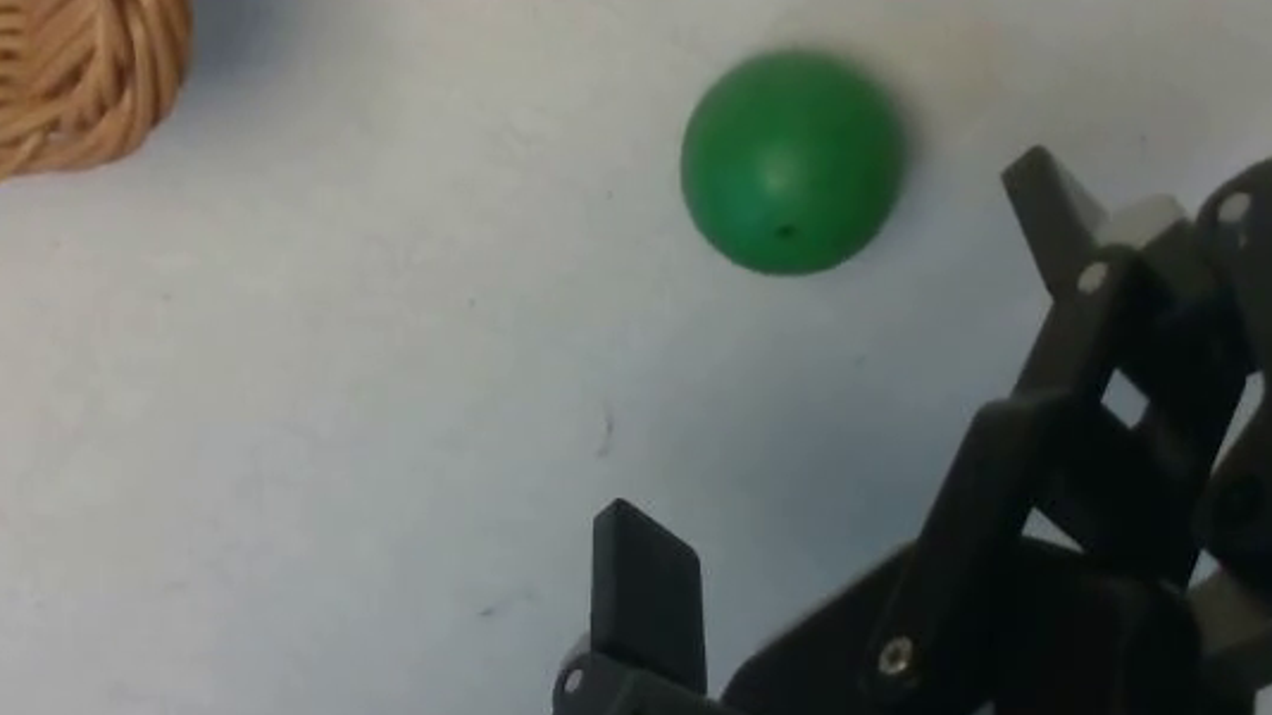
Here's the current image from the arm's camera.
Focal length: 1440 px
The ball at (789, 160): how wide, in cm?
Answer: Something like 4.5 centimeters.
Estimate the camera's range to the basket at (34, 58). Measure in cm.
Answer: 25.2 centimeters or so.
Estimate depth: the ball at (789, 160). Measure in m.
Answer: About 0.276 meters from the camera.
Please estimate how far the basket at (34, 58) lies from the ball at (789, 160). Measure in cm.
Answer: Straight line: 13.5 centimeters.
